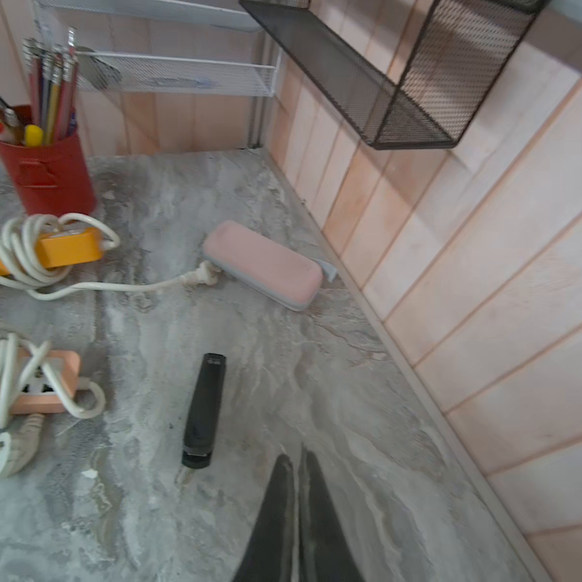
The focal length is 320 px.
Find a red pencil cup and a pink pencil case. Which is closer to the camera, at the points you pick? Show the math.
Red pencil cup: at (47, 170), depth ≈ 40.0 cm
Pink pencil case: at (264, 263), depth ≈ 45.8 cm
Depths: 40.0 < 45.8
Answer: red pencil cup
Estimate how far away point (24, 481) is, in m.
0.289
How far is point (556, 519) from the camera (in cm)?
34.8
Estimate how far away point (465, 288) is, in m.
0.393
